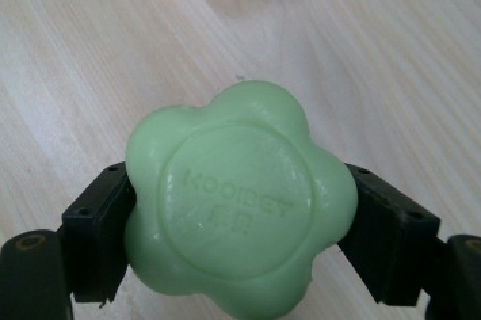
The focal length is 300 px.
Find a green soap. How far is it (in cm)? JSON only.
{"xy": [247, 197], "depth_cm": 7.0}
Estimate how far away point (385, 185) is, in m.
0.080
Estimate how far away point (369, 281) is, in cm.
7.6
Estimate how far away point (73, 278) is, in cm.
6.7
